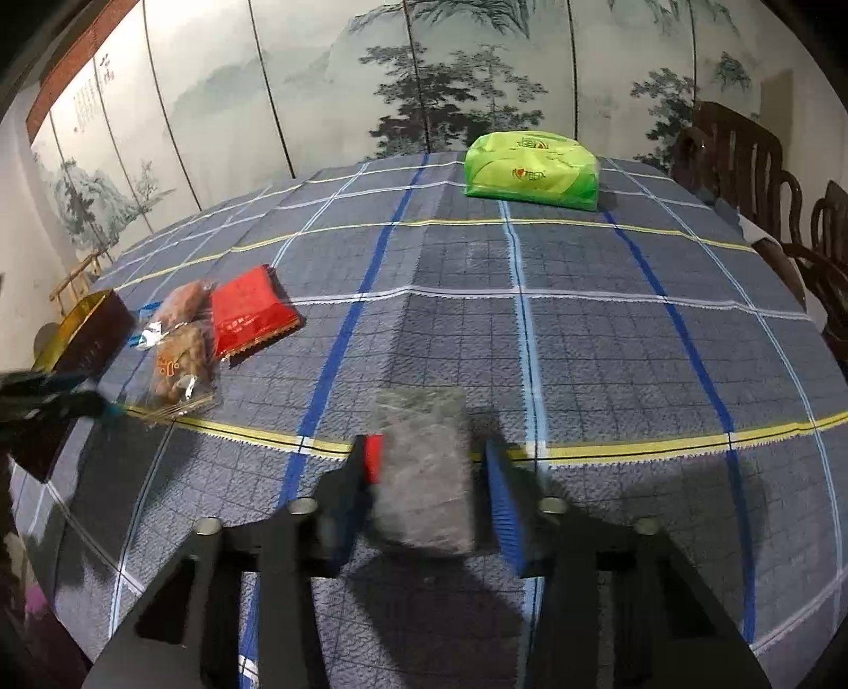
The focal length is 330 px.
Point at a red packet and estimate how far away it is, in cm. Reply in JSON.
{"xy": [248, 314], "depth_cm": 19.5}
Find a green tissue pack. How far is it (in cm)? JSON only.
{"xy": [510, 166], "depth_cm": 26.4}
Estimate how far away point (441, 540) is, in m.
0.086
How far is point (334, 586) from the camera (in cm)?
9.7
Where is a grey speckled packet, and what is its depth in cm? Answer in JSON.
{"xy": [422, 494], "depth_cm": 9.4}
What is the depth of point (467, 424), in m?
0.111
